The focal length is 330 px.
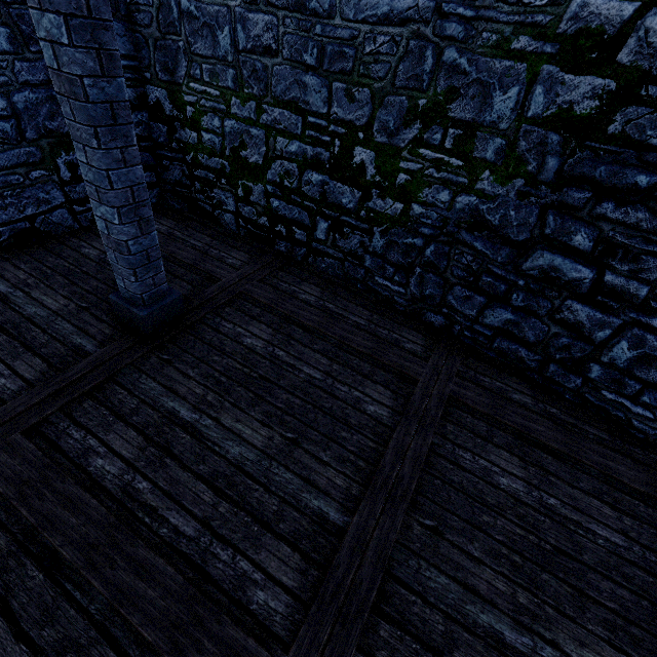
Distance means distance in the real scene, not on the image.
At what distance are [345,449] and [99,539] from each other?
6.35 feet

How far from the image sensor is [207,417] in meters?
3.09

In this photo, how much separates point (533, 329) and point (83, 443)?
4690 mm

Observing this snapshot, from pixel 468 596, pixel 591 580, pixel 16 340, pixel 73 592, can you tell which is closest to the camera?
pixel 73 592

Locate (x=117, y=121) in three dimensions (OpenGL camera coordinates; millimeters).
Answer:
(-1638, 1606, -2551)

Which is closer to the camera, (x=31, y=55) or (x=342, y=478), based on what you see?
(x=342, y=478)

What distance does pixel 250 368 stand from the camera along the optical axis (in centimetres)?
362

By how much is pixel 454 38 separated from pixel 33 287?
5.39 metres

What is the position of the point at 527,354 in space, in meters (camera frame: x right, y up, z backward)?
(2.42, -0.32, -4.00)

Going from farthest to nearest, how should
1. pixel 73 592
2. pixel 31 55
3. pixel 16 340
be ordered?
pixel 31 55
pixel 16 340
pixel 73 592

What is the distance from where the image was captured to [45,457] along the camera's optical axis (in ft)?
8.50

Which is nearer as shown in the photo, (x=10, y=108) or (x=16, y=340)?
(x=16, y=340)

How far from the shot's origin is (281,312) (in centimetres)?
440

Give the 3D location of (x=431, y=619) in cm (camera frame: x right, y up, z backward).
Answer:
(69, -196, -221)

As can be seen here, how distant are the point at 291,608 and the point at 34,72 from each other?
6298 mm

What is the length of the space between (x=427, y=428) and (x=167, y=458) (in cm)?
241

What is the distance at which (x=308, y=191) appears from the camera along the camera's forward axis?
4.71 metres

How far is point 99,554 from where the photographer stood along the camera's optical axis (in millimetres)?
2186

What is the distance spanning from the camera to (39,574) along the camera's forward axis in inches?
82.5

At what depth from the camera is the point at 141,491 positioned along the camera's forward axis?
8.33ft

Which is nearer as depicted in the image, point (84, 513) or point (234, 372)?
point (84, 513)

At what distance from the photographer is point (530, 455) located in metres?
3.29

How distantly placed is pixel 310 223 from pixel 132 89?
131 inches
